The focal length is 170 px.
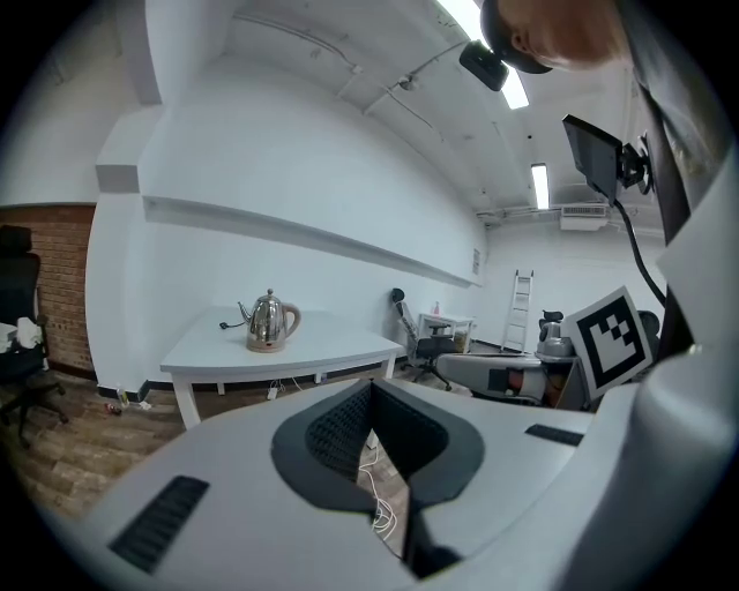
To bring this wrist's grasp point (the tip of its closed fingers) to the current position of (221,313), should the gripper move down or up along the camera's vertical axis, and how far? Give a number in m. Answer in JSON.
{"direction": "down", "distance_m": 0.062}

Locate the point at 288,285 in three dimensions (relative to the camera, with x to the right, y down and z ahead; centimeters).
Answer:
(-68.9, -8.3, 139.0)

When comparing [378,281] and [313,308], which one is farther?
[378,281]

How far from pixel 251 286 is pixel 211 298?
12.31 inches

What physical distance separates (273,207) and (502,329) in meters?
4.514

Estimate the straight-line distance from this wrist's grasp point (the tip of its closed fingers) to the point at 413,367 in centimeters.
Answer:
232.7

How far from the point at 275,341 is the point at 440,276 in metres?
2.697

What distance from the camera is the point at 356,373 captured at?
1.942m

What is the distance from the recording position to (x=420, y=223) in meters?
2.128

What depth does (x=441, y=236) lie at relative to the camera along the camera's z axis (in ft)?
8.032

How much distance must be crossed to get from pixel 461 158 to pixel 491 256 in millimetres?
2681

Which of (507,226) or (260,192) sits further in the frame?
(507,226)

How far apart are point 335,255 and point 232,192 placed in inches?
39.26

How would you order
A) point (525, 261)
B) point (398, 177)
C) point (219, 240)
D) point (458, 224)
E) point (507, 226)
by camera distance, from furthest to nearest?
point (507, 226)
point (525, 261)
point (458, 224)
point (398, 177)
point (219, 240)

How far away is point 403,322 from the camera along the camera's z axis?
183.5 cm

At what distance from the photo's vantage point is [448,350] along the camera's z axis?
1.743 metres

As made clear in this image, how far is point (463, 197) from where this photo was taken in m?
2.857

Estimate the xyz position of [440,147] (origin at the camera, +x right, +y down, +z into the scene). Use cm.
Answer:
(94.3, -198.7, 181.8)

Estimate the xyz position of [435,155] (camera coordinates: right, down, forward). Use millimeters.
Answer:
(929, -1981, 1979)

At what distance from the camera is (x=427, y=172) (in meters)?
2.141

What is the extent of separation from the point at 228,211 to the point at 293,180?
1.812 feet

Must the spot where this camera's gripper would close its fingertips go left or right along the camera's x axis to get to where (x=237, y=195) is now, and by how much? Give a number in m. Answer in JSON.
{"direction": "left", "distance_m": 0.924}

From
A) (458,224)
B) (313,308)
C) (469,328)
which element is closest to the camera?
(313,308)

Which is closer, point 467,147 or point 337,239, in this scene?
point 337,239

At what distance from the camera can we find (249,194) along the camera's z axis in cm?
98.7

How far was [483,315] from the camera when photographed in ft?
12.222

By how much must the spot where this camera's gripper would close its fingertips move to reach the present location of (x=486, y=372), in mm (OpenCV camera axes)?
(95, 14, 19)
